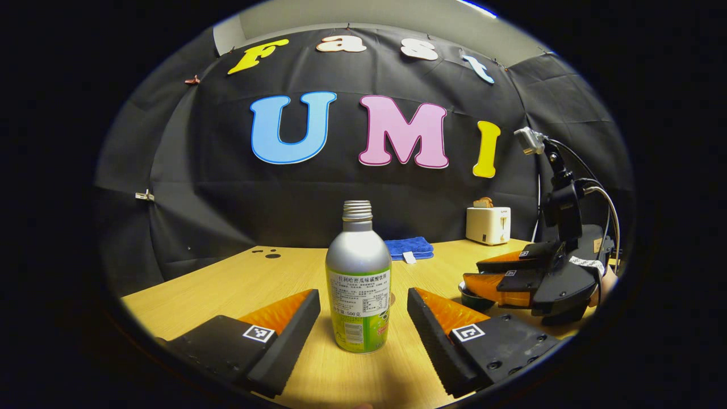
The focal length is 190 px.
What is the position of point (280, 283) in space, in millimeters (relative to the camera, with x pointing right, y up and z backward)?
(-182, -189, -344)

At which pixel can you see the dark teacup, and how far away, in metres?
(474, 298), 0.188 metres

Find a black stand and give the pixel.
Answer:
(558,168)

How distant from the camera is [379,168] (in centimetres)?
57.9

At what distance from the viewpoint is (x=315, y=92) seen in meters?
0.499

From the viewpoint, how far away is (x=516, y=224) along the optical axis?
0.656 m

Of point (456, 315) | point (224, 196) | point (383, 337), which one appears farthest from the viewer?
point (224, 196)

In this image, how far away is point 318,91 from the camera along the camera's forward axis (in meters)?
0.501

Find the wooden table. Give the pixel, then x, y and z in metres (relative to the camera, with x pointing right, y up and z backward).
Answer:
[238,278], at (-0.304, -0.196, -0.339)

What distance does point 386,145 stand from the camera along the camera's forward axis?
0.555 m

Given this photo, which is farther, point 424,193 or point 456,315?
point 424,193

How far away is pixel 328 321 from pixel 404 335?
112 mm

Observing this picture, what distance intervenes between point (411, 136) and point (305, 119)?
0.360 meters

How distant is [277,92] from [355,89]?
0.957ft

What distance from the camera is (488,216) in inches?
21.95

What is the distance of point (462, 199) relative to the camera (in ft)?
2.154

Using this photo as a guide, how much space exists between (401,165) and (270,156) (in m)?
0.437

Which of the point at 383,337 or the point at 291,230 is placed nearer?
the point at 383,337

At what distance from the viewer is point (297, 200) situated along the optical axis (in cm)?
57.4

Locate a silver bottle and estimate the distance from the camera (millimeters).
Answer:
(359, 278), 137 millimeters

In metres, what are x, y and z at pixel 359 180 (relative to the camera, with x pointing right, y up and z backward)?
(-0.009, 0.101, -0.582)
